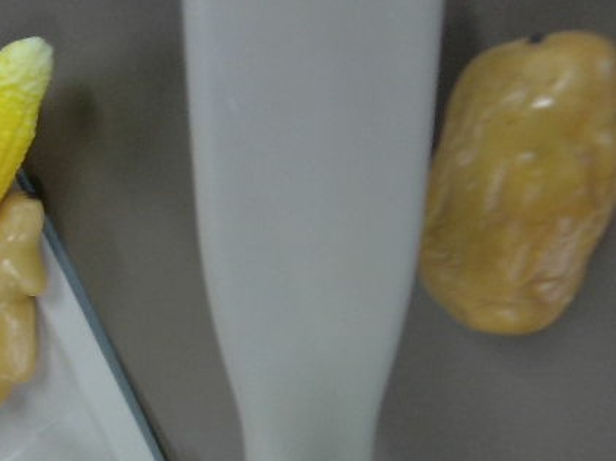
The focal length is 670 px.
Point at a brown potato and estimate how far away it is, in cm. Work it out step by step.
Position in the image: (524, 206)
Endpoints: (496, 332), (556, 32)
Size in the image = √((556 - 496)² + (332 - 32)²) = 306 px
Actual size ≈ 9.0 cm
Depth = focal length × actual size / size in the image = 670 × 9.0 / 306 = 19.7 cm
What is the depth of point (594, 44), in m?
0.188
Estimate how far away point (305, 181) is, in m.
0.113
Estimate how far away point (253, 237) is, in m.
0.117
